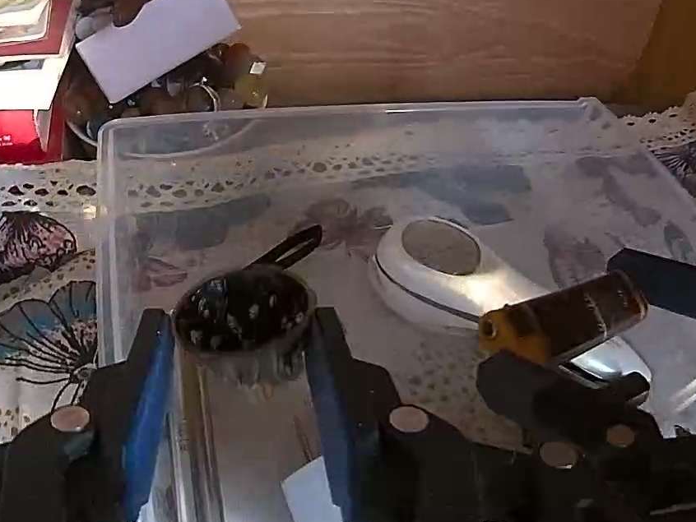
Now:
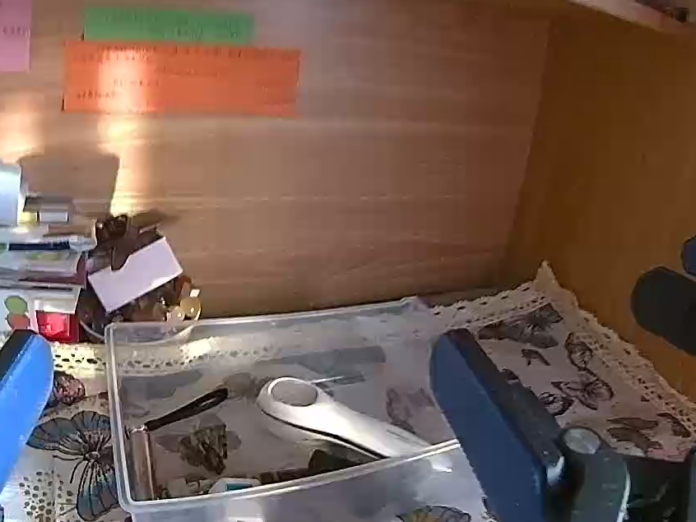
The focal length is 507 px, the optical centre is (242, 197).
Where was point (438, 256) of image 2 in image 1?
[573, 53]
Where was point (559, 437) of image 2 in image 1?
on the gripper
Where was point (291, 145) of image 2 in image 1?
out of view
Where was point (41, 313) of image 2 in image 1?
out of view
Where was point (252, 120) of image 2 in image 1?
out of view
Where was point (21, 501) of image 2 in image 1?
out of view
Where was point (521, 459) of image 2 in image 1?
on the gripper
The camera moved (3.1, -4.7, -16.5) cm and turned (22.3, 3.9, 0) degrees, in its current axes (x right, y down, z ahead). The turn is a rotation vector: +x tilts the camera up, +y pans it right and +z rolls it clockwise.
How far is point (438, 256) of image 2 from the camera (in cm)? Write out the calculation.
Match in image 1: (573, 53)
Lens distortion: too large to triangulate
Depth ≈ 56.5 cm
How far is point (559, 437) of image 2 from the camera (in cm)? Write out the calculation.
Match in image 1: it moves with the camera, so can't triangulate
Depth ≈ 6.6 cm
